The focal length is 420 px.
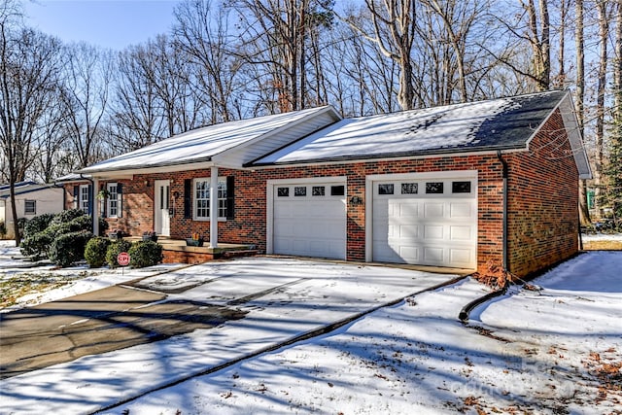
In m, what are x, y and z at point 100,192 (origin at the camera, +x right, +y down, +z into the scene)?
(-8.68, -0.60, 17.45)

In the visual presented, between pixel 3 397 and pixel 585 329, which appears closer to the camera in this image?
pixel 3 397

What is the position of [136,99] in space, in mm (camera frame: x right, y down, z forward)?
(-13423, -8301, 32562)

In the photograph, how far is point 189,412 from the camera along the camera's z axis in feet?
12.2

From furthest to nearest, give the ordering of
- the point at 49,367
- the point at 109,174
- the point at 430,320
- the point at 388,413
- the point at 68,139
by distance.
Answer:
the point at 68,139 → the point at 109,174 → the point at 430,320 → the point at 49,367 → the point at 388,413

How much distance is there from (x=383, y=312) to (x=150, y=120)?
30505 mm

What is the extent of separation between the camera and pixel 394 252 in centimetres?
1042

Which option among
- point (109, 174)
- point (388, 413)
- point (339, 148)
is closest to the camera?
point (388, 413)

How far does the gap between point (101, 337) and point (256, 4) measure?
71.9ft

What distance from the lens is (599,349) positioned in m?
5.41

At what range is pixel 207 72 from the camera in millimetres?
28969

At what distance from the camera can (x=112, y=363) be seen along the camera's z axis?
4.89 metres

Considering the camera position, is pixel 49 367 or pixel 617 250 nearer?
pixel 49 367

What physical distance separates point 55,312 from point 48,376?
3.57 metres

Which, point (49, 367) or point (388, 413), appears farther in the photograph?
point (49, 367)

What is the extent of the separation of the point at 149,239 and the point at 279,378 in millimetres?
10823

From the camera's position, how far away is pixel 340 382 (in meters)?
4.25

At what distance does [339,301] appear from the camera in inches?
280

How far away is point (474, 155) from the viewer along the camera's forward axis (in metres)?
9.11

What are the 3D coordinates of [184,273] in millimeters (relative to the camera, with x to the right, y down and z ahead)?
(-3100, 1615, 10344)

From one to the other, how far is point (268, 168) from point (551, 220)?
808 cm

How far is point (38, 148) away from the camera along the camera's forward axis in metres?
32.4

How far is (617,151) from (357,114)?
16176mm
